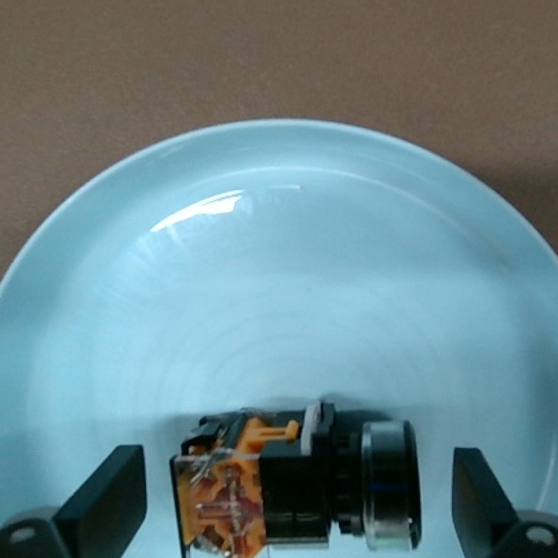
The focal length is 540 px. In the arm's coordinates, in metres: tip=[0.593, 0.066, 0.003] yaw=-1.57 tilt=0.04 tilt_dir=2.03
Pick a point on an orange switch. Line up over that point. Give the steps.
Orange switch: pixel (285, 496)
Spot straight below the gripper: (298, 477)
Error right in the picture ≈ -0.002 m
Error up in the picture ≈ 0.006 m (measured in the arm's xy plane; from this camera angle, the point appears below the landing spot)
Picture right, in the arm's axes = (cos(yaw), sin(yaw)) = (cos(-1.57), sin(-1.57)) = (0.001, -1.000)
Picture up, in the arm's axes = (-sin(yaw), cos(yaw)) = (1.000, 0.001)
Move = error right * picture right + error up * picture up = -0.002 * (0.001, -1.000) + 0.006 * (1.000, 0.001) = (0.006, 0.002) m
Goal = tip + move = (0.593, 0.066) + (0.006, 0.002) = (0.599, 0.068) m
Length of the move = sqrt(0.006^2 + 0.002^2) = 0.006 m
Already lined up (within 0.02 m)? 0.006 < 0.02, so yes
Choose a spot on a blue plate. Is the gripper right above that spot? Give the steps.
Blue plate: pixel (299, 270)
Spot straight below the gripper: (298, 477)
Error right in the picture ≈ 0.001 m
Error up in the picture ≈ 0.064 m
Picture right, in the arm's axes = (cos(yaw), sin(yaw)) = (cos(-1.57), sin(-1.57)) = (0.001, -1.000)
Picture up, in the arm's axes = (-sin(yaw), cos(yaw)) = (1.000, 0.001)
Move = error right * picture right + error up * picture up = 0.001 * (0.001, -1.000) + 0.064 * (1.000, 0.001) = (0.064, -0.001) m
Goal = tip + move = (0.593, 0.066) + (0.064, -0.001) = (0.657, 0.065) m
Length of the move = sqrt(0.064^2 + (-0.001)^2) = 0.064 m
Lined up (within 0.02 m)? 0.064 >= 0.02, so no
